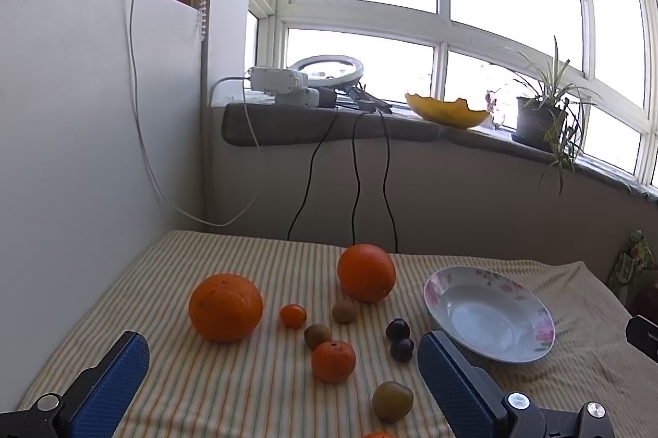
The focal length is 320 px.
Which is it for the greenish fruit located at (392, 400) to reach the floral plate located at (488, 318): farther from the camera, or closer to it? Farther.
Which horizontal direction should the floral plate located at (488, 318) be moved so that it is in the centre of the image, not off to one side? Left.
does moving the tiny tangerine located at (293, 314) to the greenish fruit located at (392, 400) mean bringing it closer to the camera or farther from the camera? Closer.
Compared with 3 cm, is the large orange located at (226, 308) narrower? No.
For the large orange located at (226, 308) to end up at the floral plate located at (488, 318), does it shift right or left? Right.
